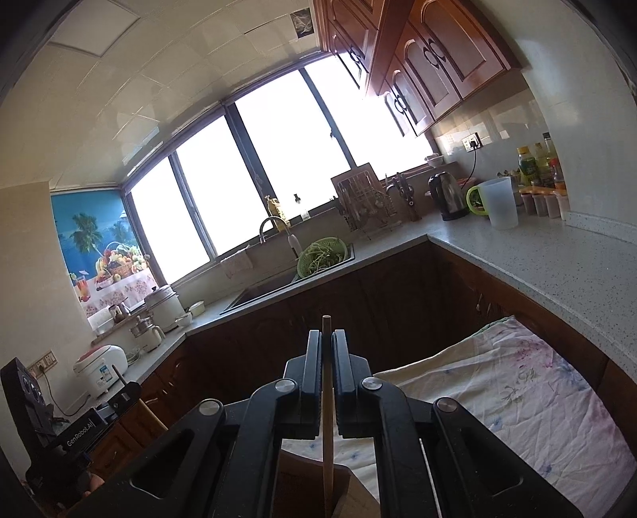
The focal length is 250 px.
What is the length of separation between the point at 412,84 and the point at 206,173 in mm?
1651

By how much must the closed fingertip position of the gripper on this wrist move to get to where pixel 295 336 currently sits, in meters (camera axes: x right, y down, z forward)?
(-0.142, 0.276, 1.070)

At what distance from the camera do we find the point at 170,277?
6.581 ft

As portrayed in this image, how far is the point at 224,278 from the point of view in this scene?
5.709 feet

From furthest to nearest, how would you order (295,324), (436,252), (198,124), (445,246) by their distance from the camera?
(198,124) > (295,324) > (436,252) > (445,246)

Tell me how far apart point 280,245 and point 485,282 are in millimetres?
1296

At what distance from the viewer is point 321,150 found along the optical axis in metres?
1.62

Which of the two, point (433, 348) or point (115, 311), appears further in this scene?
point (115, 311)

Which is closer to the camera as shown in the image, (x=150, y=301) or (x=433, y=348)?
(x=433, y=348)

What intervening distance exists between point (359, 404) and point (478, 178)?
1540mm

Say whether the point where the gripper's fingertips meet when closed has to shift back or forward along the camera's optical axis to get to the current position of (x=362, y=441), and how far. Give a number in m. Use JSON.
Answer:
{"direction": "forward", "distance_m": 0.172}

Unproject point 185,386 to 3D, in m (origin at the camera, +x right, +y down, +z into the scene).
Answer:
(-0.757, 0.620, 1.088)

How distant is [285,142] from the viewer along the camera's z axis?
1626 mm

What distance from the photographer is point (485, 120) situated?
2.707 feet

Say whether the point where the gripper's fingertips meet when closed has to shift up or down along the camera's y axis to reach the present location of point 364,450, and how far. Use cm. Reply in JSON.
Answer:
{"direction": "down", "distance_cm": 22.0}

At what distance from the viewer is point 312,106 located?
1.53 meters

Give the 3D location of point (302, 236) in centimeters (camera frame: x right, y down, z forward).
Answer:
(-13.7, -24.3, 159.7)

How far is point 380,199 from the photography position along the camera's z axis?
1330mm

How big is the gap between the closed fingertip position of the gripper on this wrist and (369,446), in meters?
0.28

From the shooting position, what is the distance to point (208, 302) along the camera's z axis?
179.7cm

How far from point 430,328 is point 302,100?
70.00 inches

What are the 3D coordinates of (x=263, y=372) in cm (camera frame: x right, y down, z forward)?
(-34.0, 56.1, 128.5)

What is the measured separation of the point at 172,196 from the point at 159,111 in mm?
789

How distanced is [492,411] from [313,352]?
0.31 meters

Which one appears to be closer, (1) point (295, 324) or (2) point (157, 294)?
(1) point (295, 324)

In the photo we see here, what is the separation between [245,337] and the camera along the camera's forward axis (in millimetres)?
1226

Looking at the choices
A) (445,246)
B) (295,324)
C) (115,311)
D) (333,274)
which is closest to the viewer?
(445,246)
